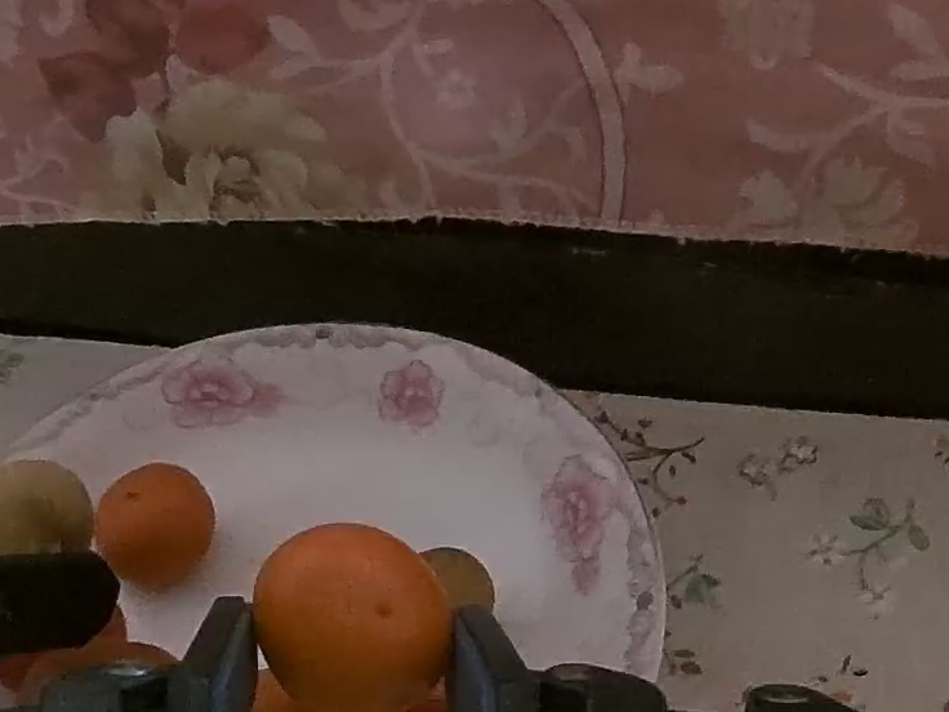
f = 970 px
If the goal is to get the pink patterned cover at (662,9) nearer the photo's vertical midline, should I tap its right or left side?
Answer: Right.
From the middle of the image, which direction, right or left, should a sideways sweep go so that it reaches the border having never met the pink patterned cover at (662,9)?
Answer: Left.
